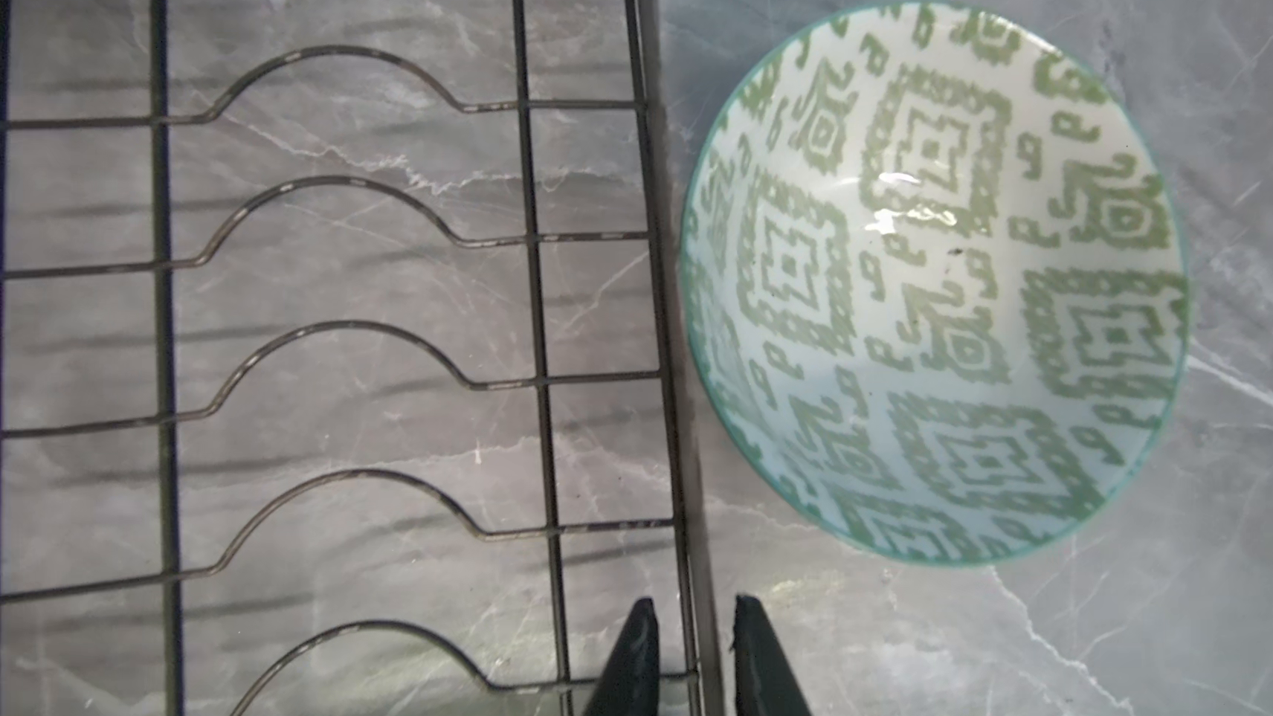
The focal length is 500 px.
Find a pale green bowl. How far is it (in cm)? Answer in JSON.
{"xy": [933, 250], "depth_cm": 15.7}
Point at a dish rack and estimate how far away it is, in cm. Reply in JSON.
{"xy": [695, 678], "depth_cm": 14.9}
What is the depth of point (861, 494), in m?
0.117
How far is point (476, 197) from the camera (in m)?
0.156
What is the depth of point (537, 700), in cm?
14.4
